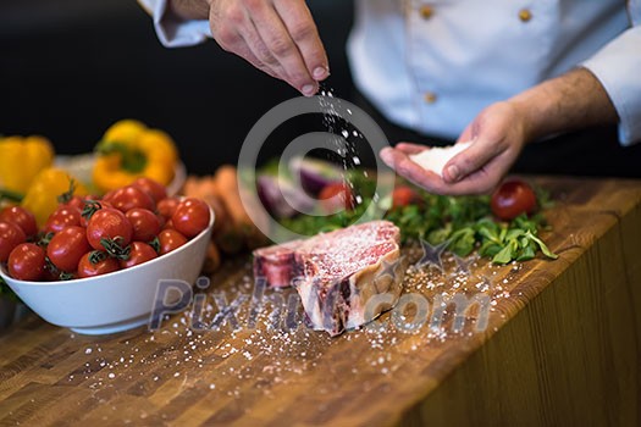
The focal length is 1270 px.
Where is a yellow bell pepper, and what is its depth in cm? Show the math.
Position in the image: (133, 155)
Opposite edges: (95, 162), (175, 148)
Span in pixels = sqrt((175 - 95)^2 + (162 - 148)^2) = 81 px
Real span: about 9.5 cm
Depth = focal length * real span / span in pixels = 1270 * 9.5 / 81 = 149.0 cm
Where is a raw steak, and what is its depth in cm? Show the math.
Position in the image: (338, 273)
Opposite edges: (254, 276), (402, 270)
Span in pixels = sqrt((402 - 254)^2 + (276 - 270)^2) = 148 px
Real span: about 12.4 cm
Depth = focal length * real span / span in pixels = 1270 * 12.4 / 148 = 106.4 cm
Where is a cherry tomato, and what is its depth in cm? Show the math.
Position in the image: (109, 228)
Opposite edges: (87, 229), (132, 227)
Span in pixels = sqrt((132 - 87)^2 + (229 - 227)^2) = 45 px
Real span: about 3.8 cm
Depth = focal length * real span / span in pixels = 1270 * 3.8 / 45 = 107.2 cm
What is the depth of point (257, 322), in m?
1.09
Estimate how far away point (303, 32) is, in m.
1.04
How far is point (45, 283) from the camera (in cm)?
108.3
